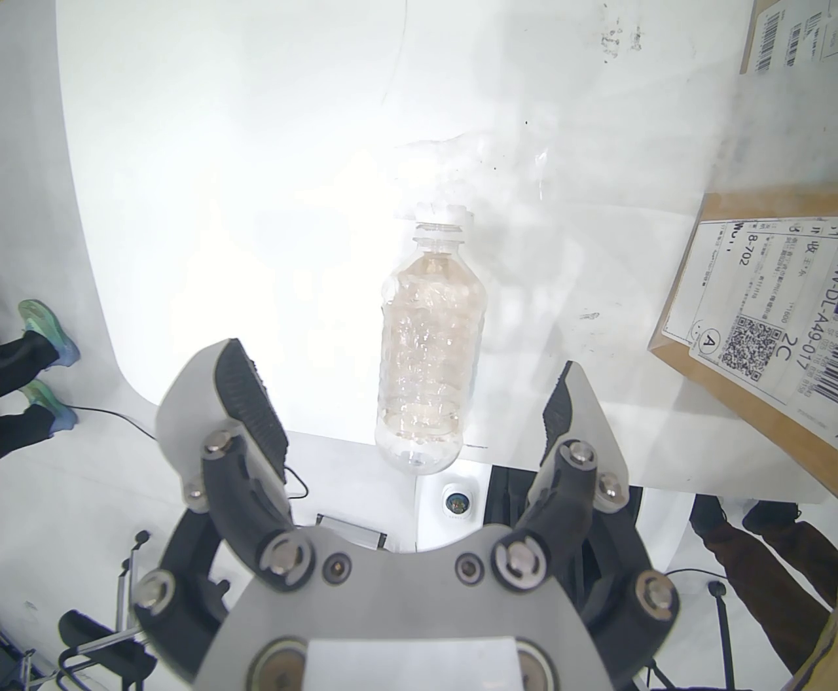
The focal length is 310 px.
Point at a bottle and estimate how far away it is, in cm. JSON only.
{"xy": [435, 301], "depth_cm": 18.1}
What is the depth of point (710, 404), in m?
0.23
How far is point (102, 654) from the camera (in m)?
1.03
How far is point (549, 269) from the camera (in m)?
0.22
